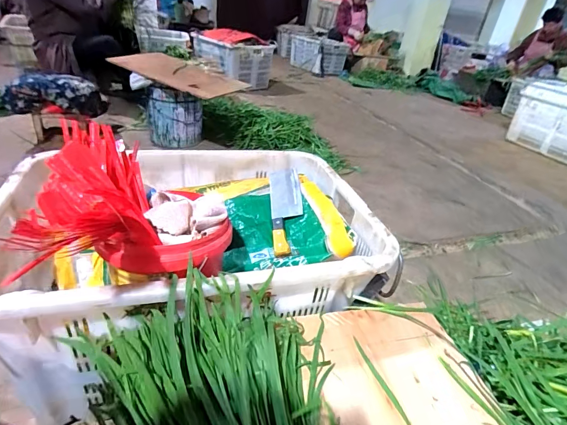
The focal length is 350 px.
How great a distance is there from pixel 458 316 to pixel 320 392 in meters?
0.619

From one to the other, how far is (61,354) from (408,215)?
1.182 metres

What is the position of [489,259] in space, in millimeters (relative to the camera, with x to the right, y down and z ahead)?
(688, 157, 1177)

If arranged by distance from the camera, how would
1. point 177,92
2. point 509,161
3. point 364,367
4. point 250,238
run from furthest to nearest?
point 509,161 > point 177,92 > point 250,238 > point 364,367

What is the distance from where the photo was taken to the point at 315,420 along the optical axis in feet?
1.431

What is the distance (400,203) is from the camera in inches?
56.09

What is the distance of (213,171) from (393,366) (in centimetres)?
58.1

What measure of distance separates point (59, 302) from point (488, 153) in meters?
2.113

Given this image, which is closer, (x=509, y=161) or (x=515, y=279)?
(x=515, y=279)

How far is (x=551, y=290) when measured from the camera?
3.563 ft

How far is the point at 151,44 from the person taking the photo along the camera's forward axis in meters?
2.146

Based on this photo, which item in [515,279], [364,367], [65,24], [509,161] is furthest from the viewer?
[509,161]

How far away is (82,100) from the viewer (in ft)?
4.711

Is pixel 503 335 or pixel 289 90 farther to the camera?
pixel 289 90

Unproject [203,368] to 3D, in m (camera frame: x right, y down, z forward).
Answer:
(-0.098, 0.191, 0.431)

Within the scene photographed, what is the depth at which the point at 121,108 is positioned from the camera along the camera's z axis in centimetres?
189.2

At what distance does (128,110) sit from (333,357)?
70.55 inches

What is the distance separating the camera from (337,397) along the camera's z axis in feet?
1.553

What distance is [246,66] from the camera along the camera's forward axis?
238.9cm

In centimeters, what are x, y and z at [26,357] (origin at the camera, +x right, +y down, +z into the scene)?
(-36.9, 20.8, 50.5)

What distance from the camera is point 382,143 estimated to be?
1920 mm

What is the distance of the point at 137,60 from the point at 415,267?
4.739ft

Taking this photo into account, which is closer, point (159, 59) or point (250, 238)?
point (250, 238)
